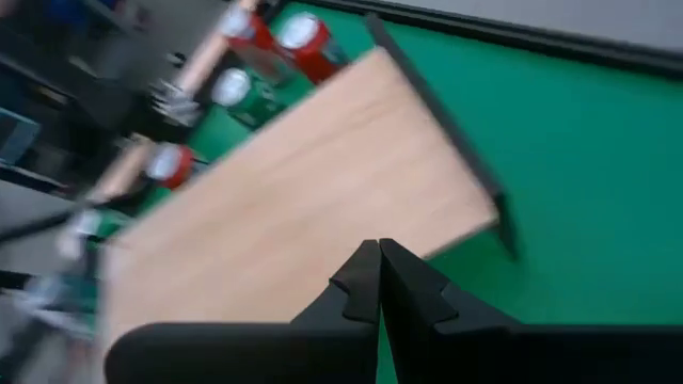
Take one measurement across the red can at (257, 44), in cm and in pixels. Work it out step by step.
Physical size ≈ 6.0 cm
Endpoints: (241, 59), (270, 33)
Size in the image = sqrt((270 - 241)^2 + (59 - 33)^2) = 39 px
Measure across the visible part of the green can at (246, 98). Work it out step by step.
Physical size ≈ 6.2 cm
Endpoints: (233, 115), (262, 80)
Size in the image = sqrt((262 - 233)^2 + (115 - 80)^2) = 45 px
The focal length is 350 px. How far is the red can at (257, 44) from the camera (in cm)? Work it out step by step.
Depth = focal length * physical size / size in the image = 350 * 6.0 / 39 = 53.8 cm
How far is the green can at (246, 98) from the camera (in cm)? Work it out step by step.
Depth = focal length * physical size / size in the image = 350 * 6.2 / 45 = 48.2 cm
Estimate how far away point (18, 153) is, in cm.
209.5
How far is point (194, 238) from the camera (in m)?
0.358
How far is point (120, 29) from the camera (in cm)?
274.7
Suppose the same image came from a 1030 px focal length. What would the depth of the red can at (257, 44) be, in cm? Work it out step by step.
Depth = focal length * physical size / size in the image = 1030 * 6.0 / 39 = 158.5 cm
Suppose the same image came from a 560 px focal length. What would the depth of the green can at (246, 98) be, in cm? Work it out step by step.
Depth = focal length * physical size / size in the image = 560 * 6.2 / 45 = 77.2 cm
